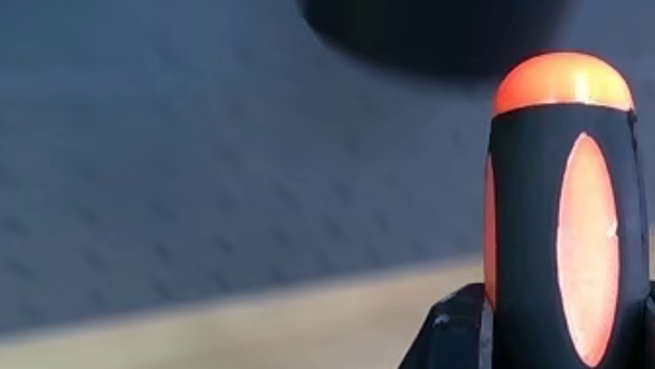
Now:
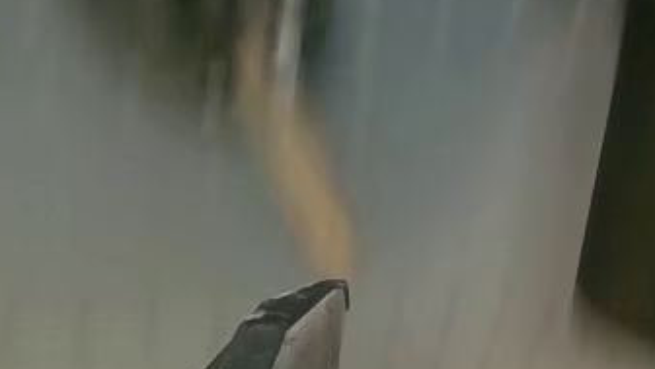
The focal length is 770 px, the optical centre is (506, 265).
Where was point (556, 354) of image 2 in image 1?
[326, 114]
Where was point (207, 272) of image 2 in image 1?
out of view
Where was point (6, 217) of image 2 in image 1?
out of view
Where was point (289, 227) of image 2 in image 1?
out of view
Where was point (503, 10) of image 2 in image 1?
out of view
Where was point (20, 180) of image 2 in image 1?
out of view
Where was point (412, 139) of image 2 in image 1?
out of view
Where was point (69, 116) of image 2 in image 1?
out of view
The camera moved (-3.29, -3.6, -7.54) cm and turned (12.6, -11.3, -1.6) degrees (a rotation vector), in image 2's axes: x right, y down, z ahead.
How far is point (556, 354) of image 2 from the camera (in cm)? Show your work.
Match in image 1: (326, 114)
Lens distortion: small
Without the rotation = (326, 114) rotated by (-12.6, 11.3, 1.6) degrees = (485, 285)
Disparity in x = 485 − 556 = -71 px
Pixels from centre = 485 − 506 = -21 px
Depth = (focal length × move right − pixels from centre × move ahead) / disparity = (770 × (-3.29) − (-21) × (-7.54)) / (-71) = (-2533.3 − 158.34) / (-71) = -2691.64 / (-71) = 37.9 cm
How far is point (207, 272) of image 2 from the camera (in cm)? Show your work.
Match in image 1: out of view, so can't triangulate
Depth ≈ 28.7 cm
